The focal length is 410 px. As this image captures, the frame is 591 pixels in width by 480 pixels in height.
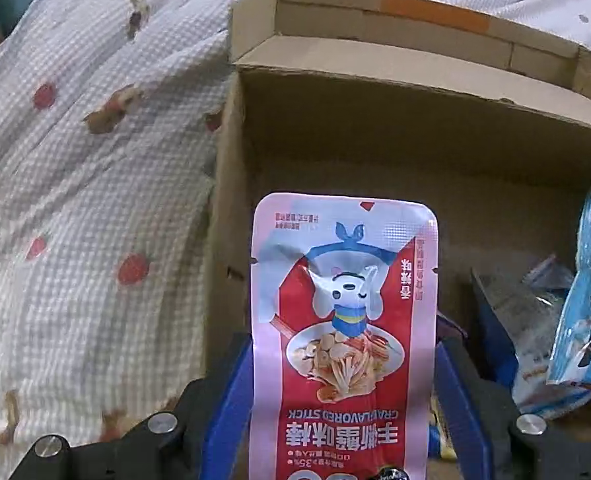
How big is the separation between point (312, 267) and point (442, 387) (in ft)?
0.17

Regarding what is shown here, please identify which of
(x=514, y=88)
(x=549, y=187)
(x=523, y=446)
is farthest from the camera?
(x=549, y=187)

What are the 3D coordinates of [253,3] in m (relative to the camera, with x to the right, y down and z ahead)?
(-0.026, -0.130, 0.198)

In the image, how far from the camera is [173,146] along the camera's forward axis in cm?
31.1

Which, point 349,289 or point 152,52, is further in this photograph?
point 152,52

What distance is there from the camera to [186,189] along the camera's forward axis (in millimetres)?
294

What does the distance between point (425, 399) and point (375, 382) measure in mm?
17

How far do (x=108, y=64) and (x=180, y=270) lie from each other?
21.7cm

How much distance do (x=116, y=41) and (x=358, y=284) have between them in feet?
1.18

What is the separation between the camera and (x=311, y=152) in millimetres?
248

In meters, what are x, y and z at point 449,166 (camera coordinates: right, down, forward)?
(0.100, -0.049, 0.250)

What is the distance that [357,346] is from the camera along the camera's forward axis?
0.12 meters

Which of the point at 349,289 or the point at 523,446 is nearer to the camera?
the point at 523,446

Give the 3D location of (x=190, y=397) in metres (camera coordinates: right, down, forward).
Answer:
(-0.026, 0.037, 0.090)

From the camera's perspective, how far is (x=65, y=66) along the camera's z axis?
0.30 metres

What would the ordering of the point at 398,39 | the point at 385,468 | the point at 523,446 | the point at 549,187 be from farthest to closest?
the point at 398,39
the point at 549,187
the point at 385,468
the point at 523,446

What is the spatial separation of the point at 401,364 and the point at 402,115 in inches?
4.95

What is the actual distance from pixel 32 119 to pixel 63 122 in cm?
3.2

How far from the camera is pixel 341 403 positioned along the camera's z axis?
11.3 cm

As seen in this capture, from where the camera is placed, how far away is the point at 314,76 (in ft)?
0.54

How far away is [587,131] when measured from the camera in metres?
0.17

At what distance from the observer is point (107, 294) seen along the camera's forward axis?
0.25 meters

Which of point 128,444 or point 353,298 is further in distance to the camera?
point 353,298
